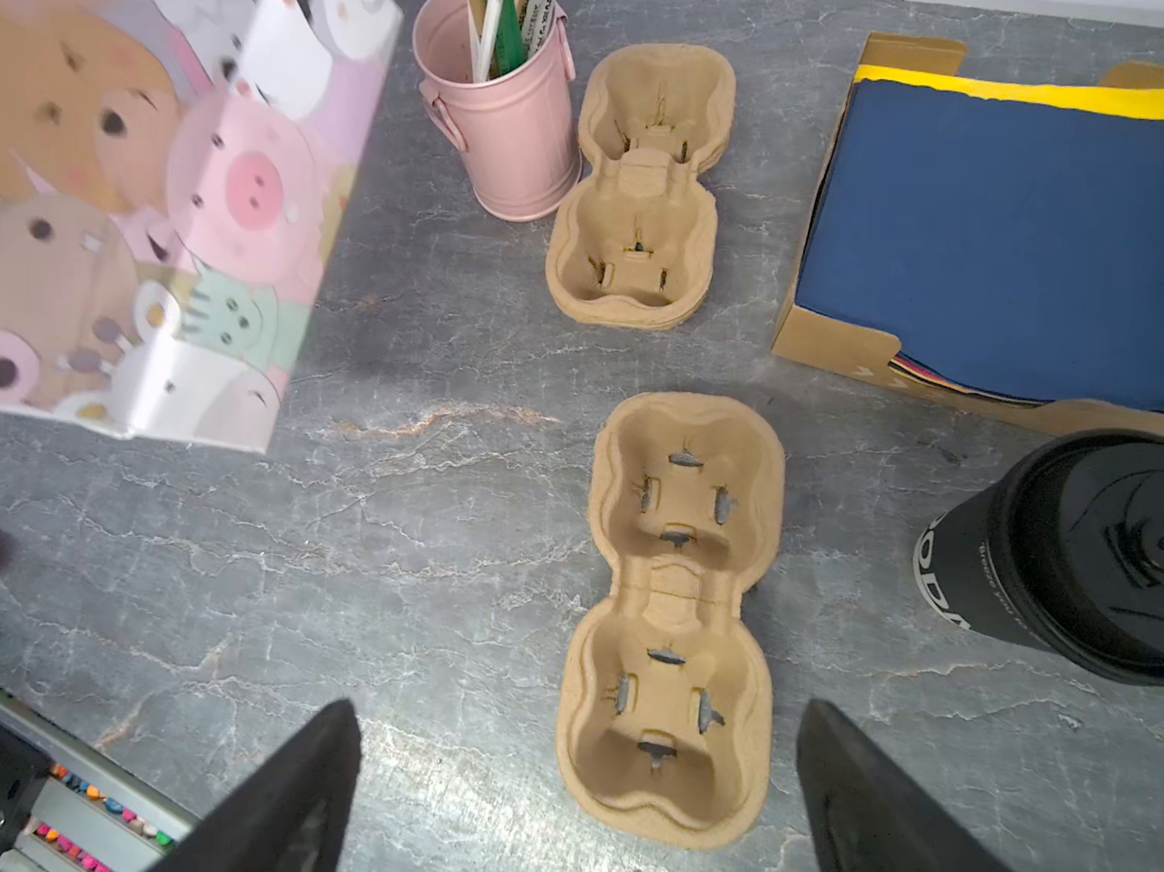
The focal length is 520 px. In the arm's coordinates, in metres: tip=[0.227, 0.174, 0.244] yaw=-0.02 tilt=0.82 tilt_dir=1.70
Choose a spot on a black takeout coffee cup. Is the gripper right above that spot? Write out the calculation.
Black takeout coffee cup: pixel (1115, 557)
Spot straight below the gripper: (632, 660)
Error right in the picture ≈ 0.179 m
Error up in the picture ≈ 0.038 m
Picture right, in the arm's axes = (cos(yaw), sin(yaw)) = (cos(-0.02), sin(-0.02)) = (1.000, -0.020)
Picture up, in the arm's axes = (-sin(yaw), cos(yaw)) = (0.020, 1.000)
Move = error right * picture right + error up * picture up = 0.179 * (1.000, -0.020) + 0.038 * (0.020, 1.000) = (0.180, 0.034) m
Goal = tip + move = (0.227, 0.174) + (0.180, 0.034) = (0.407, 0.208) m
Length of the move = sqrt(0.180^2 + 0.034^2) = 0.183 m
Lined up (within 0.02 m)? 0.183 >= 0.02, so no
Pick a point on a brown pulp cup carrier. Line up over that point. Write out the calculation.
Brown pulp cup carrier: pixel (668, 692)
Spot straight below the gripper: (632, 660)
Error right in the picture ≈ 0.019 m
Error up in the picture ≈ -0.016 m
Picture right, in the arm's axes = (cos(yaw), sin(yaw)) = (cos(-0.02), sin(-0.02)) = (1.000, -0.020)
Picture up, in the arm's axes = (-sin(yaw), cos(yaw)) = (0.020, 1.000)
Move = error right * picture right + error up * picture up = 0.019 * (1.000, -0.020) + (-0.016) * (0.020, 1.000) = (0.019, -0.016) m
Goal = tip + move = (0.227, 0.174) + (0.019, -0.016) = (0.246, 0.158) m
Length of the move = sqrt(0.019^2 + (-0.016)^2) = 0.025 m
Already lined up (within 0.02 m)? 0.025 >= 0.02, so no
